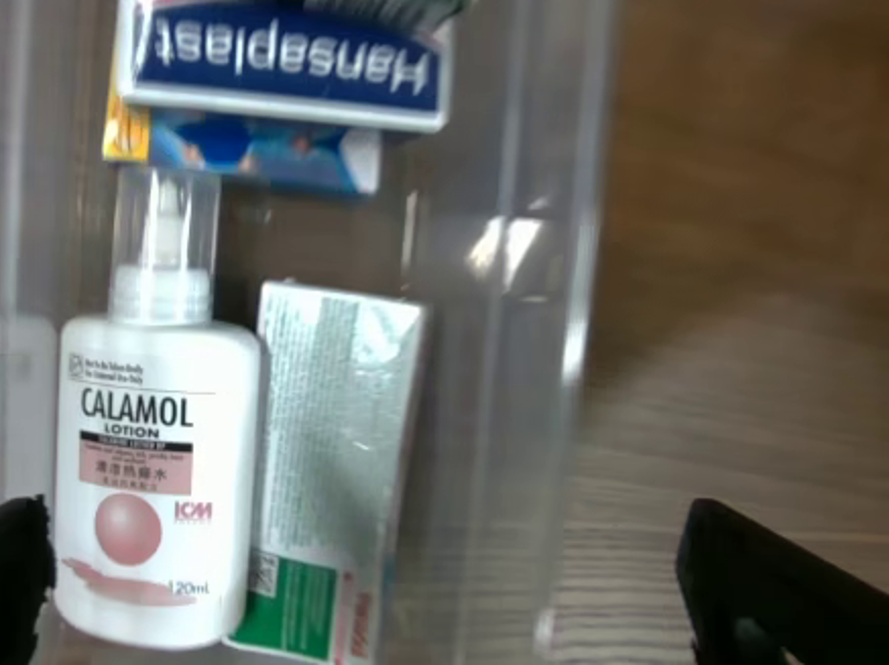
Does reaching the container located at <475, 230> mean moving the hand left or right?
right
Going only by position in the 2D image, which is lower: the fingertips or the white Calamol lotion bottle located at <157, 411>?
the fingertips
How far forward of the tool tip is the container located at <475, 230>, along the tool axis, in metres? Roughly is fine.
0.17 m
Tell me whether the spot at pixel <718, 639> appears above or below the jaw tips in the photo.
below
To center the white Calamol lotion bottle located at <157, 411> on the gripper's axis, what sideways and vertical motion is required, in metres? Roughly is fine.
left by 0.06 m / down by 0.04 m
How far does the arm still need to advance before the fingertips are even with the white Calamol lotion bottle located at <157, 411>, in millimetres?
81 mm
